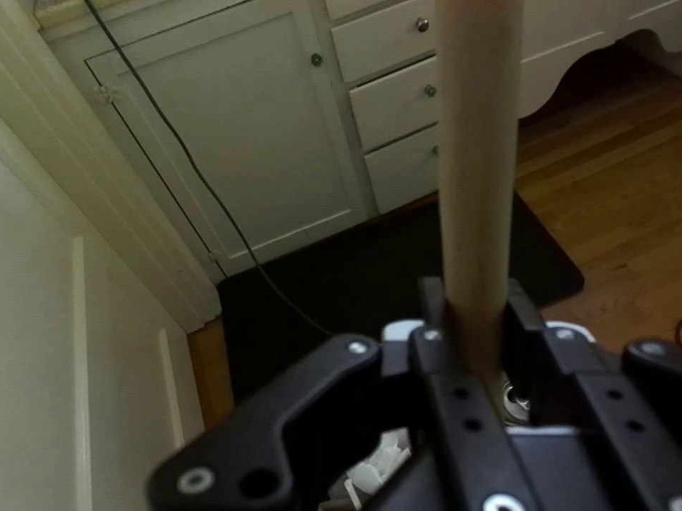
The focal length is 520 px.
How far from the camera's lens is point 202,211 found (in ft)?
4.866

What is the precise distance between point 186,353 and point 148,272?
0.264 meters

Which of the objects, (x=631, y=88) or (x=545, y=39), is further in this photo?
(x=631, y=88)

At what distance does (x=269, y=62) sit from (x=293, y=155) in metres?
0.272

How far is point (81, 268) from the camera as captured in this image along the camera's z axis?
108.5 cm

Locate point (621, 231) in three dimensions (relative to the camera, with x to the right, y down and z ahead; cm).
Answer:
(80.8, -6.9, 145.7)

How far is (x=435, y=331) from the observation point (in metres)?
0.128

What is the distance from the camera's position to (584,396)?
0.308ft

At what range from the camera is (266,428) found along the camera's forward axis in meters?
0.095

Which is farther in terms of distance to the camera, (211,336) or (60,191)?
(211,336)

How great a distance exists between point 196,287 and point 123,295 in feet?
1.000

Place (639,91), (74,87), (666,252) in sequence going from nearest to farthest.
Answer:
(74,87) < (666,252) < (639,91)

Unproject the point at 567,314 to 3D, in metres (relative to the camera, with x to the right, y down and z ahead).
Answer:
(0.593, 0.155, 1.334)

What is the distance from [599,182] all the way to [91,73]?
1426 mm

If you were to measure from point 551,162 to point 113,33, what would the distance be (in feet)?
4.339

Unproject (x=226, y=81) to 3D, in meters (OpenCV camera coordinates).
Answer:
(-0.269, -0.410, 1.249)

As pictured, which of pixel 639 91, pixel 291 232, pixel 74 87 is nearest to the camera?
pixel 74 87

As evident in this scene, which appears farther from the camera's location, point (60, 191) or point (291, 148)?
point (291, 148)

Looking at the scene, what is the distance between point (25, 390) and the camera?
742mm

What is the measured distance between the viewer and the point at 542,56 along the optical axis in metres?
1.511

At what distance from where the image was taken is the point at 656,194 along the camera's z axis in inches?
59.61

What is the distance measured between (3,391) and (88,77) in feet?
2.393

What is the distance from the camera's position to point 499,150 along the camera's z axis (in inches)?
4.60
